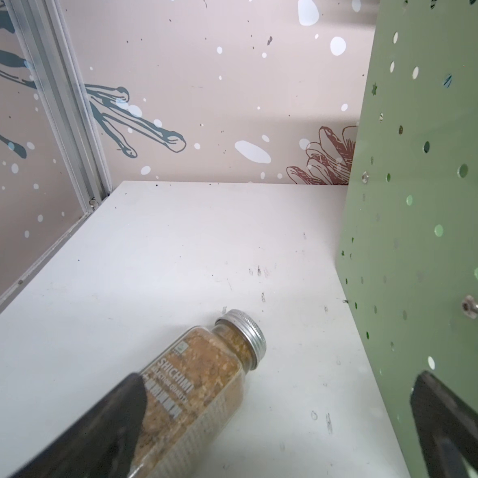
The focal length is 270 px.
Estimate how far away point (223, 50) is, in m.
0.40
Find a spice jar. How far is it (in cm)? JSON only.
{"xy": [194, 379], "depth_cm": 16.0}
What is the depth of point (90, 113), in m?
0.43
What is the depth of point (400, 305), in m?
0.18
